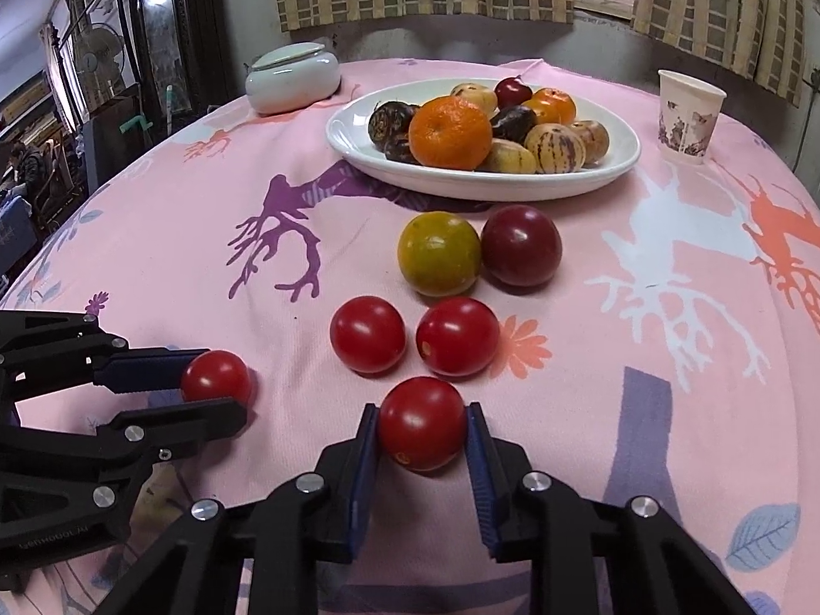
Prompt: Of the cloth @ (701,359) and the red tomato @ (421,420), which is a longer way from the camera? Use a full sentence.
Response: Of the two, the cloth @ (701,359) and the red tomato @ (421,420), the farther is the cloth.

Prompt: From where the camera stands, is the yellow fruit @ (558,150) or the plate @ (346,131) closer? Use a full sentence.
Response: Depth-wise, of the yellow fruit @ (558,150) and the plate @ (346,131), the nearer is the yellow fruit.

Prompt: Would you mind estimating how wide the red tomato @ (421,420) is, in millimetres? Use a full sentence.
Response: The breadth of the red tomato @ (421,420) is about 28 mm.

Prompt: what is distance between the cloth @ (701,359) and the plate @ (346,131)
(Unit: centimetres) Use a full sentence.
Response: A string stretched from the cloth @ (701,359) to the plate @ (346,131) would measure 29.8 cm.

